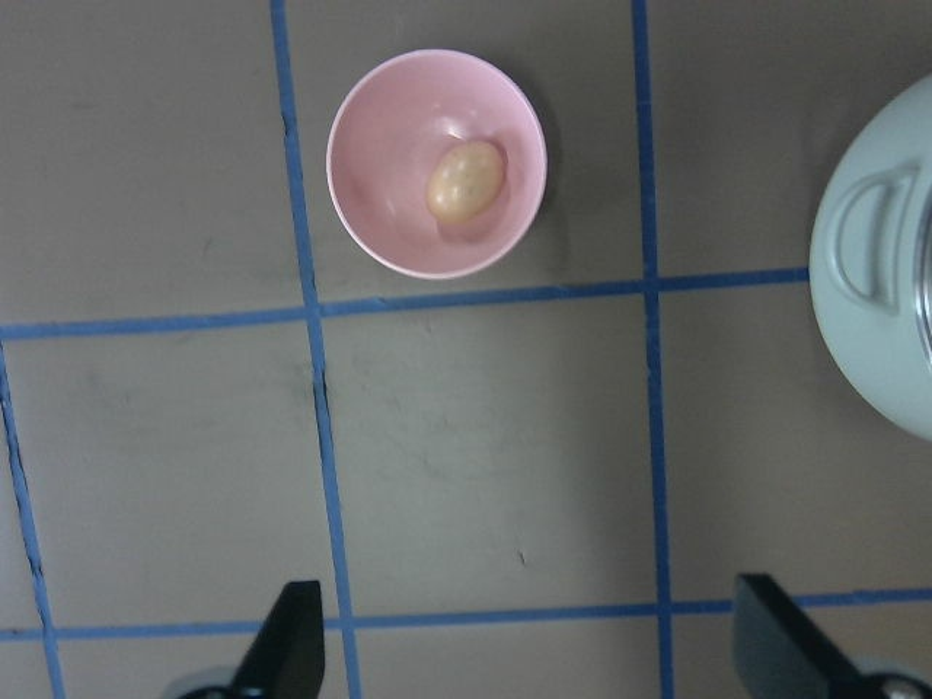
Prompt: What's the distance from my viewpoint to the small tan-brown oval egg?
Options: 641 mm | 423 mm
Response: 423 mm

Prompt: I need to know whether the pink bowl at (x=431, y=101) is less than 200 mm from the hand's fingertips.
Options: No | Yes
Response: No

Prompt: I need to center on the small tan-brown oval egg. Shift left or right?
Options: left | right
Response: left

Prompt: Does pointing the jaws straight at the small tan-brown oval egg require an upward or a downward shift in the gripper camera image?
Options: down | up
Response: up

